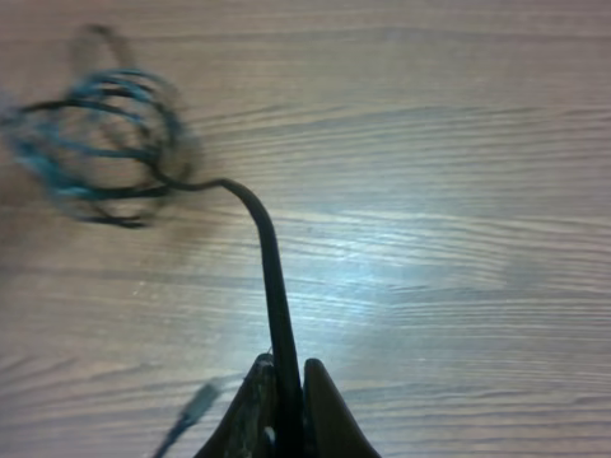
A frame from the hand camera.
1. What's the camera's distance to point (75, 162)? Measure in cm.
Looks like 46.3 centimetres.
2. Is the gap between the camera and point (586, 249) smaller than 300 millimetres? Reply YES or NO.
NO
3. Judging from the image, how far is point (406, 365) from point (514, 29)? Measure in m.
roughly 0.383 metres
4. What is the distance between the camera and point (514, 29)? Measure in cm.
Depth: 45.8 centimetres.
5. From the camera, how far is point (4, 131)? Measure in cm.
The camera is 47.9 centimetres from point (4, 131).
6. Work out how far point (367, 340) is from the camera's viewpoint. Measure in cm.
Approximately 39.7 centimetres.
